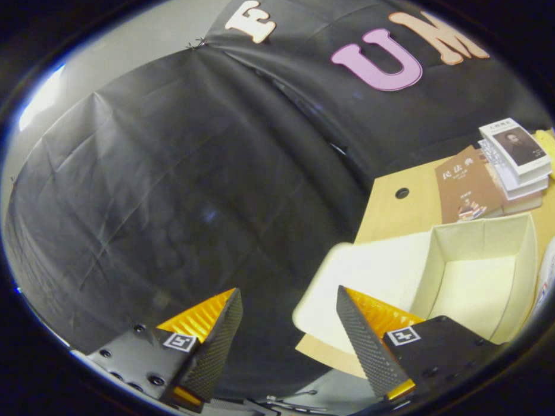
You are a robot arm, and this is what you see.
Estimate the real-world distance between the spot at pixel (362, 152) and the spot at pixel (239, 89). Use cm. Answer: about 67.0 cm
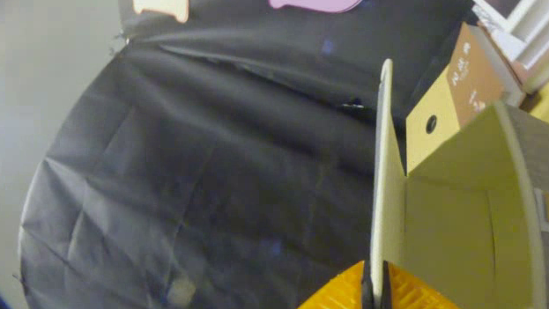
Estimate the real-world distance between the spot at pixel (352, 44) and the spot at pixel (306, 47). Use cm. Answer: about 17.0 cm
